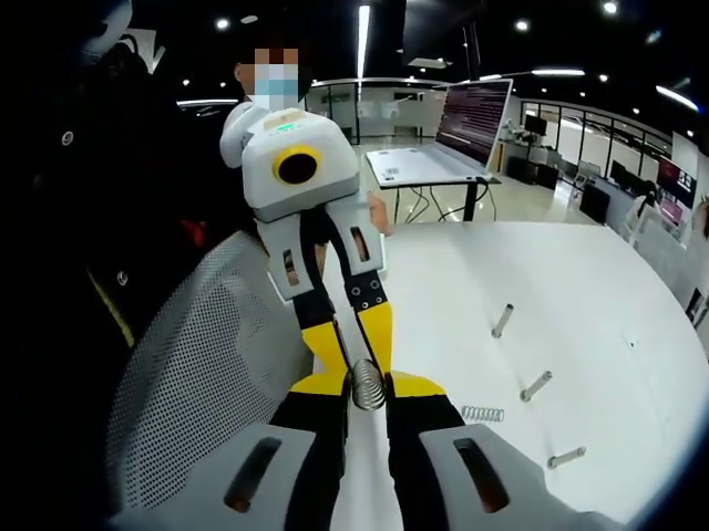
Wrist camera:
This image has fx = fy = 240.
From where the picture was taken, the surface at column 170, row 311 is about fifteen centimetres away.
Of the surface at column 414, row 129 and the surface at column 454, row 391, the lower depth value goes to the surface at column 454, row 391.
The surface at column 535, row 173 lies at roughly three hundred fifty-one centimetres from the camera.
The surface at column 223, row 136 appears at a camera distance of eleven centimetres.
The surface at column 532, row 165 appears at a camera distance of three hundred forty-six centimetres.
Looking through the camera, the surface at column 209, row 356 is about eighteen centimetres away.
